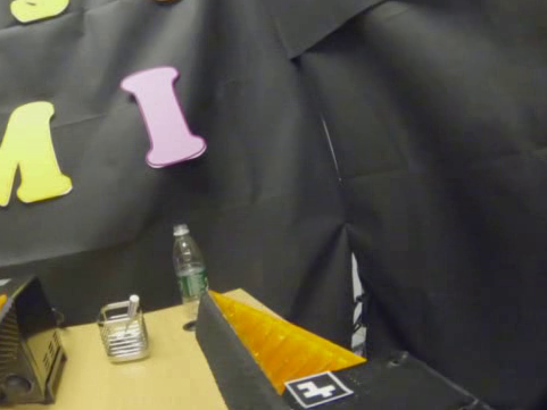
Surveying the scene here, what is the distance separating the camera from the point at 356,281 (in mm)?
1104

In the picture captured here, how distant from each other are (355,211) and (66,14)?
110.0 cm

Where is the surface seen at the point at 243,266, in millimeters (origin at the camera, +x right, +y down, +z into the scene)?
(-74, 191, 1014)

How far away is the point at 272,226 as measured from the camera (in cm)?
103.3

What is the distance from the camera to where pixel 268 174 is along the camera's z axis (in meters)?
1.035

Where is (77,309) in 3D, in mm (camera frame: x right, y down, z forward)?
(-485, 334, 841)

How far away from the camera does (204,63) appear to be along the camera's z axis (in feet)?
3.256

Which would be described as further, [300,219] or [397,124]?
[300,219]

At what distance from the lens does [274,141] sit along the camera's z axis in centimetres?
103.2

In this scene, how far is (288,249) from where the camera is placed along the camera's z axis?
1.041 metres

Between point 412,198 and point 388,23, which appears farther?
point 412,198

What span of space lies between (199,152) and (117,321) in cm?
56.8

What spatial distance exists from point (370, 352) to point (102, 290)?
86.2 cm

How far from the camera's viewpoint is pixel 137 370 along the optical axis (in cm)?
53.1

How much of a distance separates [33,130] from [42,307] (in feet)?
1.960

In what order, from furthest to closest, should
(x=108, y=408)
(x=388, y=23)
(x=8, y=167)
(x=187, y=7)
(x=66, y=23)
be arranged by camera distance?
(x=187, y=7), (x=66, y=23), (x=8, y=167), (x=388, y=23), (x=108, y=408)

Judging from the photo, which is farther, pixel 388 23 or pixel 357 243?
pixel 357 243

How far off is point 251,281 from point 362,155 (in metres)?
0.476

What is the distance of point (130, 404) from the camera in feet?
1.402

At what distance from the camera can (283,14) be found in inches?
38.88

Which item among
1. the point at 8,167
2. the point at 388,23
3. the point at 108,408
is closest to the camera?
the point at 108,408

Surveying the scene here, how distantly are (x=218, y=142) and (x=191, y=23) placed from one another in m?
0.438

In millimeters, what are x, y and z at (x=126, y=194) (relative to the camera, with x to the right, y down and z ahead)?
(-378, -28, 893)
